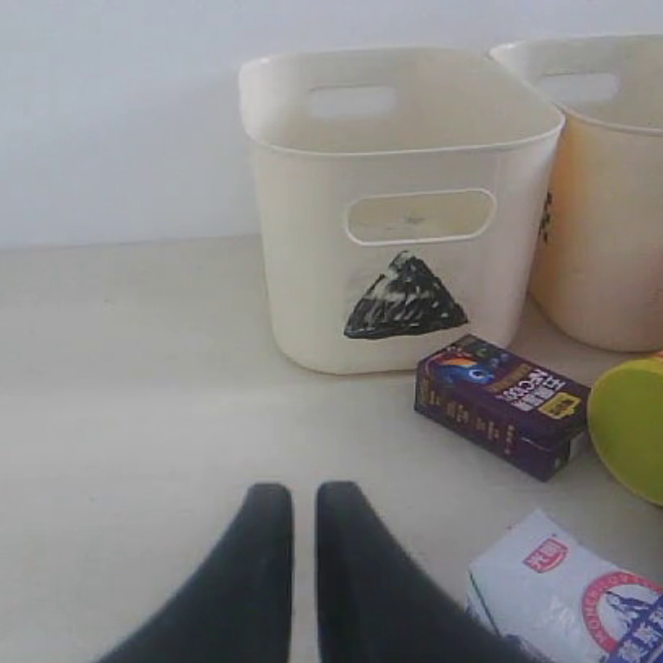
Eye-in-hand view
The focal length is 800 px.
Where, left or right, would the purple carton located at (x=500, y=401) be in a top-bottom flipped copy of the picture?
right
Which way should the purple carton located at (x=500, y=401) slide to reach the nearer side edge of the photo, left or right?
right
